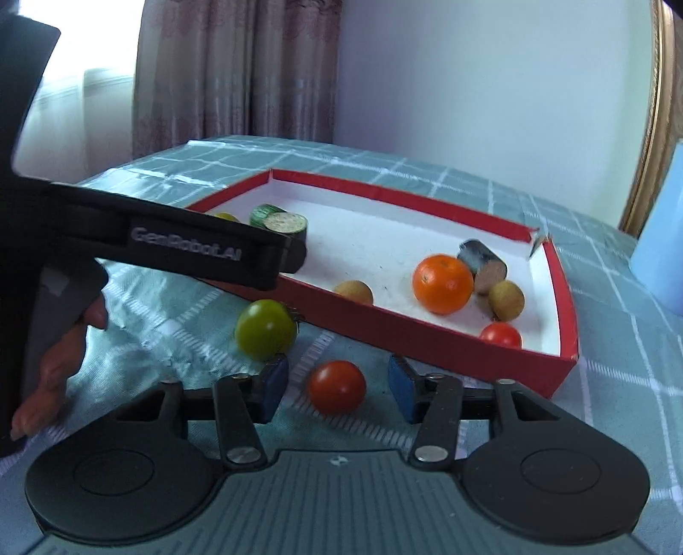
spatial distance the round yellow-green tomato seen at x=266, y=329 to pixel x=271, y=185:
258 millimetres
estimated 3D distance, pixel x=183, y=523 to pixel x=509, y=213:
491 millimetres
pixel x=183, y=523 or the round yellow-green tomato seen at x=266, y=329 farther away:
the round yellow-green tomato seen at x=266, y=329
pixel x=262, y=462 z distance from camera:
55 millimetres
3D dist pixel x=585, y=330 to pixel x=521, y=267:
94 millimetres
